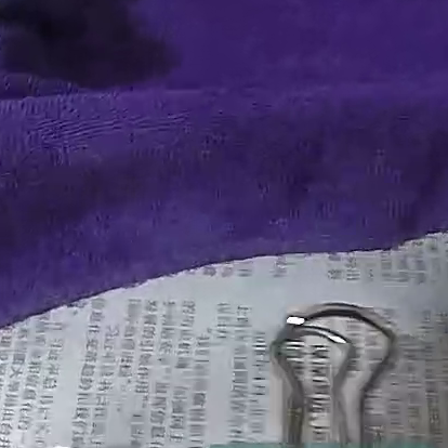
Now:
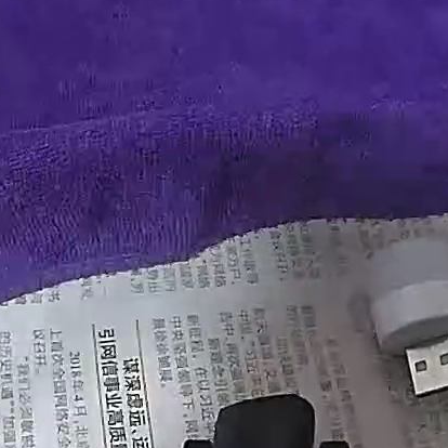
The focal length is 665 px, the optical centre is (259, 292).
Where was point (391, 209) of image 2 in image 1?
out of view
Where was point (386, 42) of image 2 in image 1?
out of view
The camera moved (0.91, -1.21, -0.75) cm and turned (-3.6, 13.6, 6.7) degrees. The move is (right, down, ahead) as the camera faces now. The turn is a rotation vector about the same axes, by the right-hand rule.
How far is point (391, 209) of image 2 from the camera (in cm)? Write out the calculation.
Same point in image 1: out of view, so can't triangulate
Depth by eye ≈ 17.1 cm
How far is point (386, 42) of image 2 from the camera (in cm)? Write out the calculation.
Same point in image 1: out of view, so can't triangulate
Depth by eye ≈ 20.7 cm
